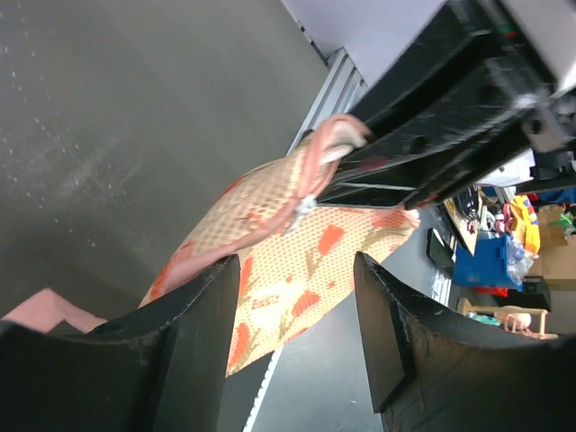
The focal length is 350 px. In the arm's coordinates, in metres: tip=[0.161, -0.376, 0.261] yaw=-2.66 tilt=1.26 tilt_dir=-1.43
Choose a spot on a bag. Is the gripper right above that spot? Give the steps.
Bag: at (297, 247)
Where the gripper would land: (105, 283)
Offset right in the image: about 0.047 m
Offset up in the image: about 0.016 m
Image right, in the arm's axes = (cos(yaw), sin(yaw)) = (cos(-2.66), sin(-2.66)) = (-0.886, -0.463)
Image up, in the arm's axes = (-sin(yaw), cos(yaw)) = (0.463, -0.886)
Move = offset right * image right + offset up * image up = 0.047 * (-0.886, -0.463) + 0.016 * (0.463, -0.886) = (-0.034, -0.036) m
Target = tip + move = (0.161, -0.376) + (-0.034, -0.036) = (0.127, -0.412) m
Length of the move = sqrt((-0.034)^2 + (-0.036)^2) = 0.050 m
Lined up (within 0.02 m)? 0.050 >= 0.02, so no
